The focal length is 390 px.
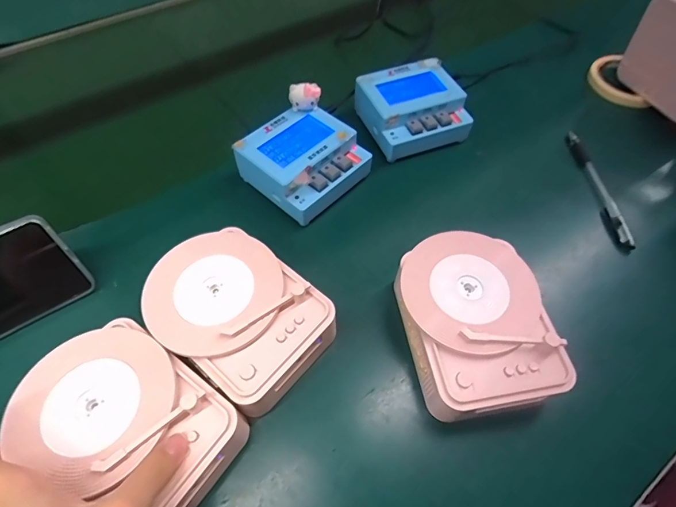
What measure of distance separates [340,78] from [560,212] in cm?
37.2

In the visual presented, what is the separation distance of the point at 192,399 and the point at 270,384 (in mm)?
50

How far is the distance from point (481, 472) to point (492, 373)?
10.3 cm

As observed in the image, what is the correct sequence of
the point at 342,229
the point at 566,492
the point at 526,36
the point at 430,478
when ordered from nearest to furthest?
the point at 566,492 → the point at 430,478 → the point at 342,229 → the point at 526,36

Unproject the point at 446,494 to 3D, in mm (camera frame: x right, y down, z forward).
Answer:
(87, 191, 311)

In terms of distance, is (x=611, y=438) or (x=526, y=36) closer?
(x=611, y=438)

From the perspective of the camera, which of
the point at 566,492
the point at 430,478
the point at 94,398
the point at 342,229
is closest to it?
the point at 94,398

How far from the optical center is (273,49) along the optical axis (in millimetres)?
645

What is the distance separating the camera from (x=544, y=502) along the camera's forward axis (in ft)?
0.95

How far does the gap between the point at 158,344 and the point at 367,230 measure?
245 mm

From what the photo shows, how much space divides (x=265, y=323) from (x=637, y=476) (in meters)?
0.28

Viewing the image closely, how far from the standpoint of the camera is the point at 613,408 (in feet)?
0.99

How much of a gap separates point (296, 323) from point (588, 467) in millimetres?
234

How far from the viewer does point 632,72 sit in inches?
18.99

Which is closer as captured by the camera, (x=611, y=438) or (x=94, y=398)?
(x=94, y=398)

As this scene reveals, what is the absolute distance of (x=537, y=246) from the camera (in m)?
0.39

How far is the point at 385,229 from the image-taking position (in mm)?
441

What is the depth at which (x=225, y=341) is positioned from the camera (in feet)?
0.89

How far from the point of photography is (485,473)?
12.16 inches

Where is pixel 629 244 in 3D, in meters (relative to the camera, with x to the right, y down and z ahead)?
(0.274, -0.009, 0.367)

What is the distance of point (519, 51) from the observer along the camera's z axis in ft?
2.33

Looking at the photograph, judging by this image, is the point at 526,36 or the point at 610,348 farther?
the point at 526,36

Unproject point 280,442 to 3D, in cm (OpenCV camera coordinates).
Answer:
(-4.8, 15.8, 32.6)
